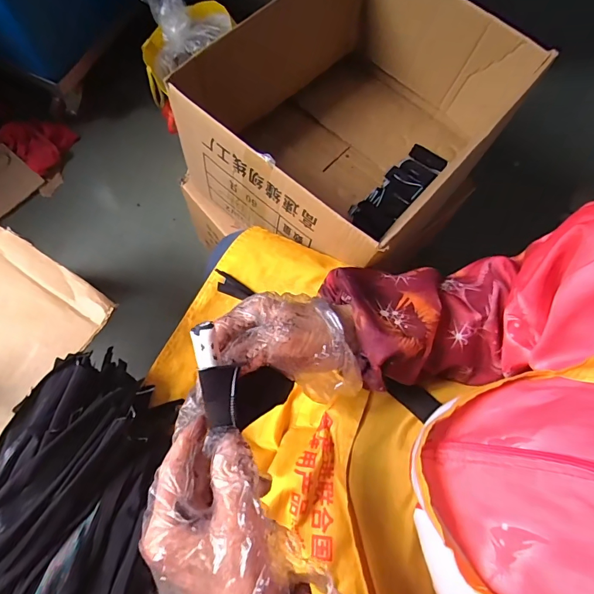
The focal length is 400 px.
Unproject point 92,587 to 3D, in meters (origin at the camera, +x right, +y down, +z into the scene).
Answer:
(-0.179, 0.247, 0.354)

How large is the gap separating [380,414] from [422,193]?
47.4 cm

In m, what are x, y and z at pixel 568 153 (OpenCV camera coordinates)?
(0.932, -0.509, 1.429)

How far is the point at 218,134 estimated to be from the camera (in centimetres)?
53.1

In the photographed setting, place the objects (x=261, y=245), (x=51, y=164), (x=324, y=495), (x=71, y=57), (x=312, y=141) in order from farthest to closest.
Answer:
(x=51, y=164) → (x=71, y=57) → (x=312, y=141) → (x=261, y=245) → (x=324, y=495)

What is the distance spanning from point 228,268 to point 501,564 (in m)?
0.405

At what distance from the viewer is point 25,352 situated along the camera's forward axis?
16.97 inches

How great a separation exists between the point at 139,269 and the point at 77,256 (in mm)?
154

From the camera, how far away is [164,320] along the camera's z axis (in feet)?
3.197

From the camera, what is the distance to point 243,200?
2.016 feet

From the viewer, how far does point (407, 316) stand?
32.2cm

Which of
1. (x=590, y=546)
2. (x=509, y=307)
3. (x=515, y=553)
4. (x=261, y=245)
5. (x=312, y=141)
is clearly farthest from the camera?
(x=312, y=141)

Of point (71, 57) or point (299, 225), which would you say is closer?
point (299, 225)

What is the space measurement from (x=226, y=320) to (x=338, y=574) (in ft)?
0.884

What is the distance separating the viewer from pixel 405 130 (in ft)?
2.818

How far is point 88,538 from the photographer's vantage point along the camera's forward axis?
35.7 cm

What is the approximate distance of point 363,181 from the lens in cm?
79.3

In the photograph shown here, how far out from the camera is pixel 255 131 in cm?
74.2

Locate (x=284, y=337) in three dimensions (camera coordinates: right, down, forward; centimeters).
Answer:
(-1.1, 2.7, 29.2)

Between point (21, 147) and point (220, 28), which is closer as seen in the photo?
point (220, 28)

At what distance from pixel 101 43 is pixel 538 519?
3.799 feet

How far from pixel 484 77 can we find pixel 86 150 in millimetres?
1005

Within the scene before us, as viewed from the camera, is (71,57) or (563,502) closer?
(563,502)
